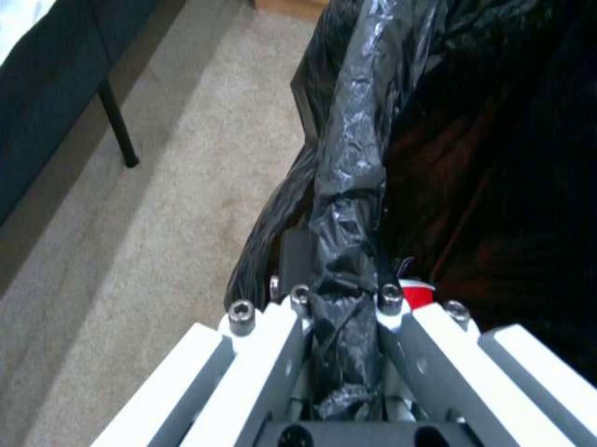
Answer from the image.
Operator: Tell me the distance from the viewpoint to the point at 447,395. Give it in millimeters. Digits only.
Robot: 70
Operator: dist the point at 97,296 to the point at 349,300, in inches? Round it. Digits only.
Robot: 23
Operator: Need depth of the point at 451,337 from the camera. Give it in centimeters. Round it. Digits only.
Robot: 7
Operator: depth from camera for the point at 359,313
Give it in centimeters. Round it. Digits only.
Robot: 9
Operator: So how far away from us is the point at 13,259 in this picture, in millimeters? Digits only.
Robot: 548
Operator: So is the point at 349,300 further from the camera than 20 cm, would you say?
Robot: No
